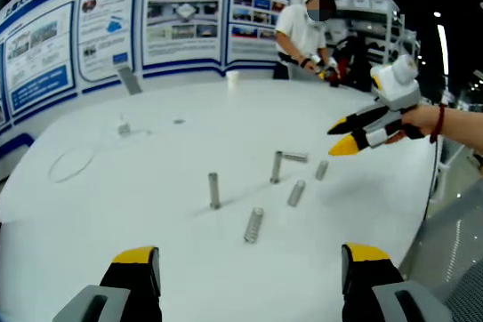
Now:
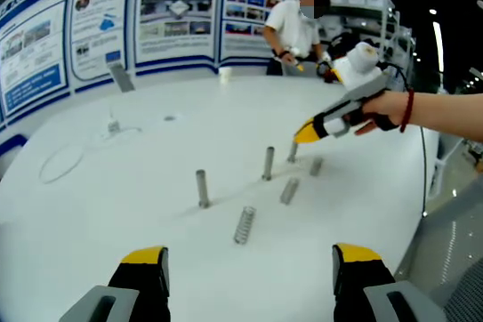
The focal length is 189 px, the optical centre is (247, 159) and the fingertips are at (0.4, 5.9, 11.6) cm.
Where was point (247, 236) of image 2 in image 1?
[257, 236]
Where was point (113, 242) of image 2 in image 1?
[122, 241]
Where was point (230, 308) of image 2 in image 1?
[239, 304]
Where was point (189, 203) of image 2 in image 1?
[199, 204]
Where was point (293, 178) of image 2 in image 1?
[300, 181]
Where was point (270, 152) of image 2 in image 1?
[278, 156]
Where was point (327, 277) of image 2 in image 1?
[333, 277]
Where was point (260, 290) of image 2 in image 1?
[268, 288]
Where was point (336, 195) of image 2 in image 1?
[341, 198]
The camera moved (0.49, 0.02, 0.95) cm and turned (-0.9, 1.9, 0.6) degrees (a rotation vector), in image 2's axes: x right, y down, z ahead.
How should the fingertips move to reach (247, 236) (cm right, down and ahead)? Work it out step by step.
Match in image 1: (257, 236)
Lens distortion: small
With the camera's turn undone = (257, 236) rotated by (0.9, -1.9, -0.6) degrees = (251, 232)
Disparity in x = 251 - 247 = 4 px, too small to triangulate
Depth ≈ 21.4 cm
Right of the camera ≈ 0.1 cm
Down from the camera ≈ 9.3 cm
From the fingertips = (right, down, depth) - fingertips = (0.1, 9.3, 21.4) - (0.4, 5.9, 11.6) = (-0.3, 3.4, 9.8) cm
Between the fingers? no
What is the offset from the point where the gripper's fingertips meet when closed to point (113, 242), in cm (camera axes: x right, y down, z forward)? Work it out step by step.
Match in image 1: (122, 241)
Lens distortion: too large to triangulate
Depth ≈ 18.1 cm
Right of the camera ≈ -17.3 cm
Down from the camera ≈ 10.7 cm
From the fingertips = (right, down, depth) - fingertips = (-17.3, 10.7, 18.1) - (0.4, 5.9, 11.6) = (-17.7, 4.8, 6.5) cm
Between the fingers? no
